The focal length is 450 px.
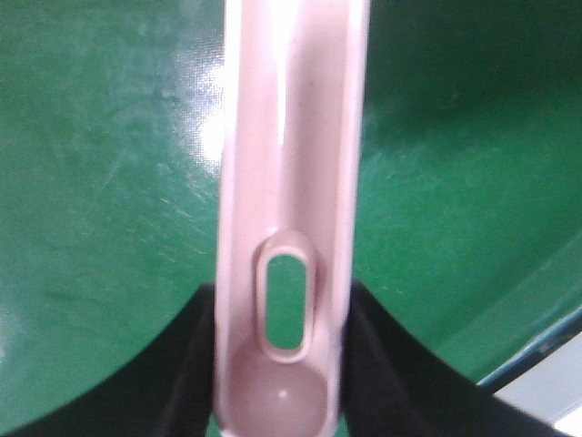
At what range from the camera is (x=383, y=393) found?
0.069 m

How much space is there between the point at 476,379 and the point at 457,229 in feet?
0.308

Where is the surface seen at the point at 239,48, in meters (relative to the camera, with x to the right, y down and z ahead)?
(-0.009, -0.033, 0.101)

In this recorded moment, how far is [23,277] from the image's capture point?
27.7cm

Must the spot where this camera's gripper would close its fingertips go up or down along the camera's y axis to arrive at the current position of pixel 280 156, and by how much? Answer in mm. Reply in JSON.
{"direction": "up", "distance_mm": 41}

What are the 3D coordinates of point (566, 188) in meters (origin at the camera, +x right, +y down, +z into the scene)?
(0.120, -0.004, 0.191)

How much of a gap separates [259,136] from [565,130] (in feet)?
0.455

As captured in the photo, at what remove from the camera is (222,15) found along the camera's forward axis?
18.6 centimetres

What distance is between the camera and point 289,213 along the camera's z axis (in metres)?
0.118

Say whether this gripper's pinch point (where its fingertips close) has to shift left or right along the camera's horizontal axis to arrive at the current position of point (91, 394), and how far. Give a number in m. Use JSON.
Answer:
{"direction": "left", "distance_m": 0.030}

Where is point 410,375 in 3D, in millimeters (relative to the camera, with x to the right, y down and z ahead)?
(21, 29, 74)

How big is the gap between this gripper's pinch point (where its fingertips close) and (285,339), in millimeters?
118

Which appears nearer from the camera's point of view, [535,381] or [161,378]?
[161,378]

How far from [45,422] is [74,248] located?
0.206 metres

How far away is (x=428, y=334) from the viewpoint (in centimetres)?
23.9

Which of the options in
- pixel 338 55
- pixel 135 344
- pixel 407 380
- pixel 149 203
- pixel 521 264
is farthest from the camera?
pixel 135 344

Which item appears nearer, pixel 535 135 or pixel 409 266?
pixel 535 135

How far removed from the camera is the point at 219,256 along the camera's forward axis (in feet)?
0.346

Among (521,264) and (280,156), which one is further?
(521,264)

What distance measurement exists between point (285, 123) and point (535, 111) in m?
0.121

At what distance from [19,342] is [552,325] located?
0.323 meters

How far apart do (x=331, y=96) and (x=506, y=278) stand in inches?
6.23

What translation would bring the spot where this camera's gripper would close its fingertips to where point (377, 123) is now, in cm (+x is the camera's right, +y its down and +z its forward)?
(4.2, -6.2, 7.3)

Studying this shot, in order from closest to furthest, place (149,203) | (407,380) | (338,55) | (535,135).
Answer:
(407,380), (338,55), (535,135), (149,203)

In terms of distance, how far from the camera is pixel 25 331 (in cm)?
30.1

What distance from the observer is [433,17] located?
171mm

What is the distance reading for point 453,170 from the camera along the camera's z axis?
197mm
